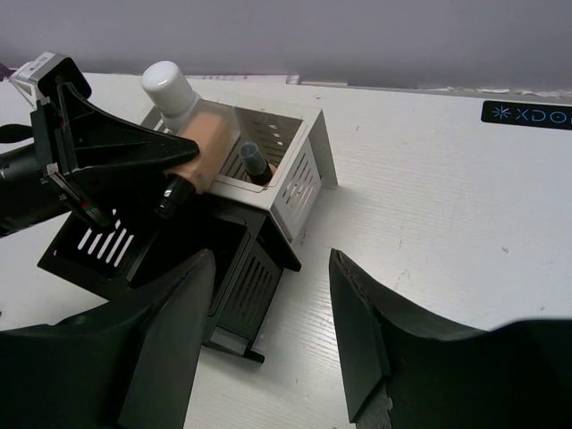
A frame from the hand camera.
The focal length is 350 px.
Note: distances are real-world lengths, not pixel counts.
distance from point [284, 351] to point [97, 323] ... 11.8 inches
range delta point [330, 110] minus point [422, 274] ... 4.8 inches
point [201, 356] distance from lens ... 14.5 inches
point [97, 323] distance to camera ... 2.8 inches
